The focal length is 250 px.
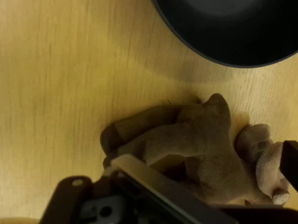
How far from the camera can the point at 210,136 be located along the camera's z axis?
21.9cm

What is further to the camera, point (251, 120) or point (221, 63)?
point (251, 120)

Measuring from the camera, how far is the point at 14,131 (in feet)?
0.767

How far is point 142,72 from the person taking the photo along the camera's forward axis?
0.237 metres

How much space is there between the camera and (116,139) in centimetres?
23.2

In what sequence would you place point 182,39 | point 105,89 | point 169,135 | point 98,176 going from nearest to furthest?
point 182,39, point 169,135, point 105,89, point 98,176

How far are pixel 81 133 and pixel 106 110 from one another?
1.29 inches

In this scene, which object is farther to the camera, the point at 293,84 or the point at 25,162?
the point at 293,84

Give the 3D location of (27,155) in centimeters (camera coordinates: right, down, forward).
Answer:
(-11.3, 4.1, 24.4)

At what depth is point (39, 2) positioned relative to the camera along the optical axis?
0.666 feet

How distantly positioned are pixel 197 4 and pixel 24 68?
156 mm

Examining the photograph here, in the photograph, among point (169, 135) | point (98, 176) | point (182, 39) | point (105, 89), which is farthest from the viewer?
point (98, 176)

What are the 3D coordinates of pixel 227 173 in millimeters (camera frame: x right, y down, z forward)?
(74, 58, 234)

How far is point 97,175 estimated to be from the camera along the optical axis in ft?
0.871

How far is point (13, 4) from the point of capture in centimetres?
20.1

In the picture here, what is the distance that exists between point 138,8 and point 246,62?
0.333ft

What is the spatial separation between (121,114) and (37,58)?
0.282ft

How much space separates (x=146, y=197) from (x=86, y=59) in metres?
0.162

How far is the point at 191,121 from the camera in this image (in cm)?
22.4

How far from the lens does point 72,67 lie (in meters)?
0.224

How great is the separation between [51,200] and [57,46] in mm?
155

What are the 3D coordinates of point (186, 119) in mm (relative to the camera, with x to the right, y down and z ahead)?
(34, 7, 228)

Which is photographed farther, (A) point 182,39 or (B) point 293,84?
(B) point 293,84
